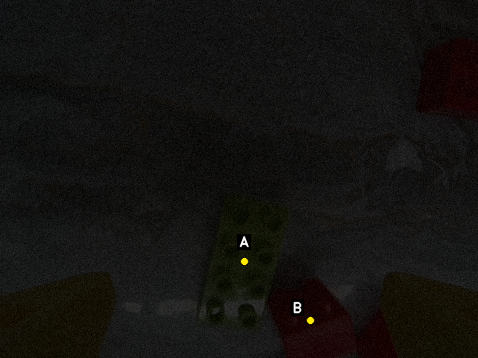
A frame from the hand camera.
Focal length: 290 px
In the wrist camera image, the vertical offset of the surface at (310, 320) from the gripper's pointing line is 4 centimetres down.
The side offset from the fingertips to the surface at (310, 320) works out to 3 centimetres right.
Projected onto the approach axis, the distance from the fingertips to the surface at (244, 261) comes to 4 centimetres.
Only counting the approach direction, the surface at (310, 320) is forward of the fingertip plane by 2 centimetres.
